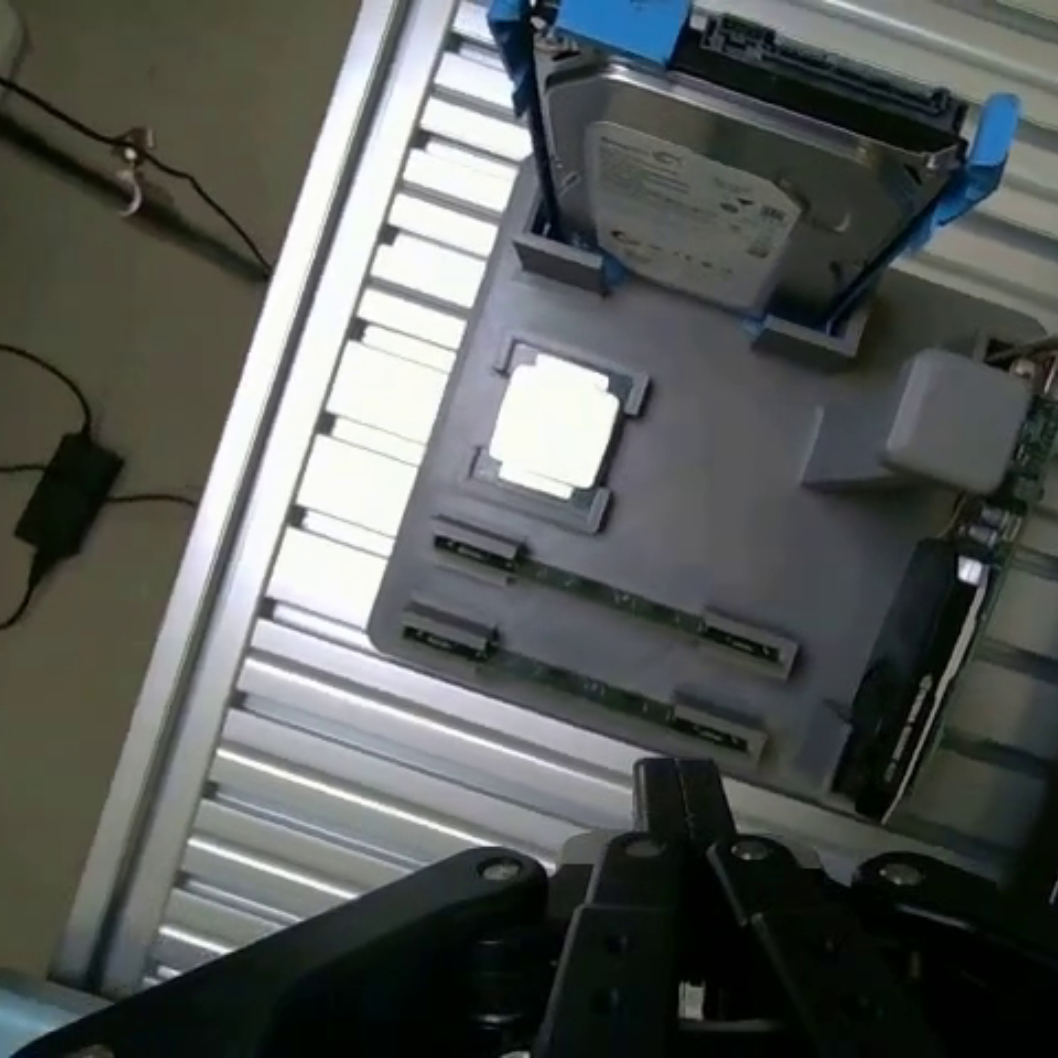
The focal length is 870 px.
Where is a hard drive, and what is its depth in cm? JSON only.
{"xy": [757, 175], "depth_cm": 21.6}
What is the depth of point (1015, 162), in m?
0.342
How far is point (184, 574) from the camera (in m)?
0.352
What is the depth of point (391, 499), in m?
0.351
